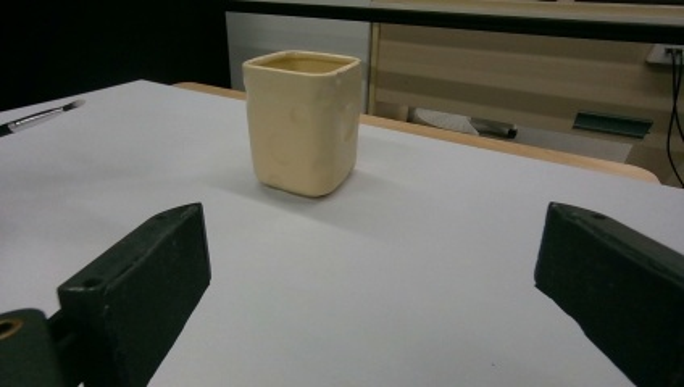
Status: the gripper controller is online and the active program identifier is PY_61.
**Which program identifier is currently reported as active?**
It is PY_61.

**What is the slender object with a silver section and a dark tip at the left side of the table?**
It appears to be a paintbrush.

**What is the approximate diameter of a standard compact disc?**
Approximately 12 centimetres.

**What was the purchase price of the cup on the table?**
The purchase price cannot be determined from the photo.

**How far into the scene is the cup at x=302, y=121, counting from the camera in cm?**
26.8

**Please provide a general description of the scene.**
A cream-coloured, square-sided cup stands on a white tabletop, with a slender brush lying at the left. Two dark gripper fingers extend into the view from the lower corners. Behind the table are another dark-edged surface, pale panels and some cables at the right.

